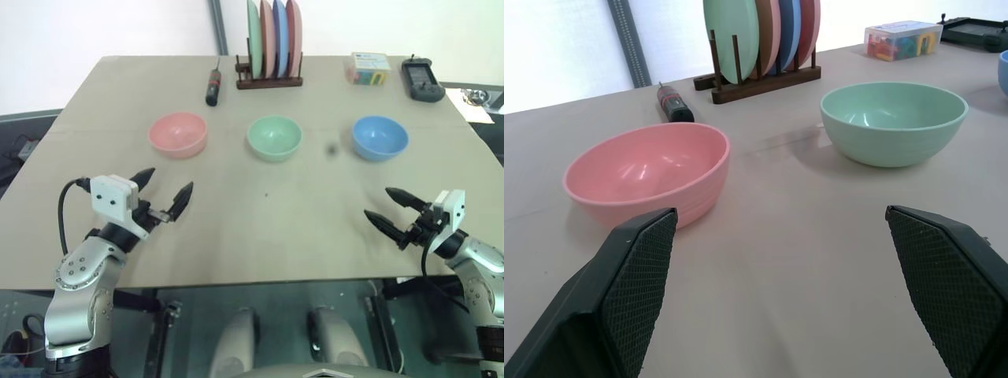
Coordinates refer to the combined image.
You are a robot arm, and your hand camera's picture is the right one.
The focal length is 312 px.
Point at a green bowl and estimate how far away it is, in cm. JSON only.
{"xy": [894, 123], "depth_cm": 36.4}
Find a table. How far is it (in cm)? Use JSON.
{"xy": [804, 237], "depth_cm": 24.5}
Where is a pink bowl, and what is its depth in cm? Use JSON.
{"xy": [650, 172], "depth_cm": 32.1}
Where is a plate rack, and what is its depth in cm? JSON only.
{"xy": [768, 84], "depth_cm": 54.1}
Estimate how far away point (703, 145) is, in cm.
31.6
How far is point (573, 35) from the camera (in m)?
0.701
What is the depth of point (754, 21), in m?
0.476
